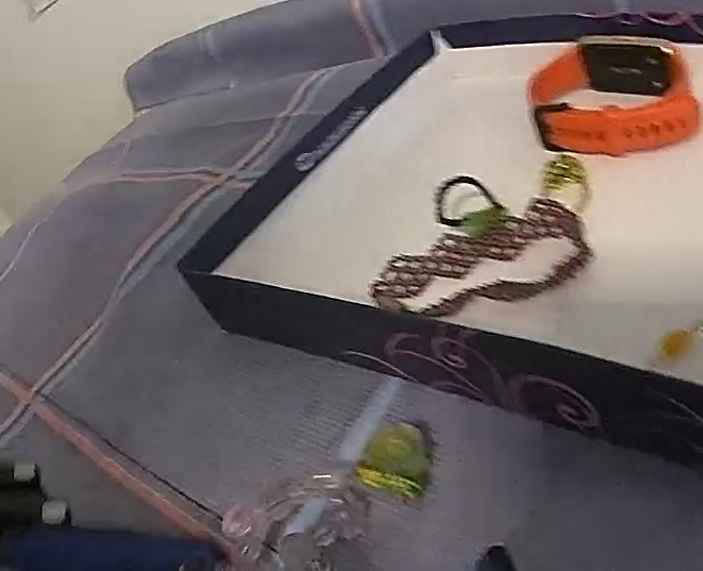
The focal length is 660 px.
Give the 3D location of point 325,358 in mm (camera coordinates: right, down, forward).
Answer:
(-8, 23, 205)

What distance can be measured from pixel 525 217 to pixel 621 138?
4.9 centimetres

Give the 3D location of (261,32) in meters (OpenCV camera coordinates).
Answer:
(-0.069, -0.201, 0.483)

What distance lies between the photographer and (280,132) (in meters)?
0.361

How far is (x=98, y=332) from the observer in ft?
0.939

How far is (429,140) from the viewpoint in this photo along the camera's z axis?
28.3cm

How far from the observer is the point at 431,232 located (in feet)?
0.755

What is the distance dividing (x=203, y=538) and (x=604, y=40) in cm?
23.8

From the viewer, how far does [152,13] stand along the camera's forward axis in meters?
0.573

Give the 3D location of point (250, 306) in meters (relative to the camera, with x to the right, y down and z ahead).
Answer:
(-0.033, 0.007, 0.210)

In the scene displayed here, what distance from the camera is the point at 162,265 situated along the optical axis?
304 millimetres

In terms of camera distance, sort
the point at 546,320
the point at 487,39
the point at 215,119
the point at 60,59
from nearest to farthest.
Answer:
the point at 546,320 < the point at 487,39 < the point at 215,119 < the point at 60,59

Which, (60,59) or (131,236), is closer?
(131,236)

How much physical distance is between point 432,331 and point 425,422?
0.031 m

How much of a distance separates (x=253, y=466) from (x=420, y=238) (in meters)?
0.099

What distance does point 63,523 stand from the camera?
0.153 meters

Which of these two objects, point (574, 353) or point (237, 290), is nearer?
point (574, 353)

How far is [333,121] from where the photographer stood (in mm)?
277

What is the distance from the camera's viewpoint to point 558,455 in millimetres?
145

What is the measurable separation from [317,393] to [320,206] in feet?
0.299

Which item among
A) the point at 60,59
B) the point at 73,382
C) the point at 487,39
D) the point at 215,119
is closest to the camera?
the point at 73,382

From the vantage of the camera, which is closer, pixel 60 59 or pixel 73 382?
pixel 73 382

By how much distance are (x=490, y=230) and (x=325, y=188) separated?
0.083m
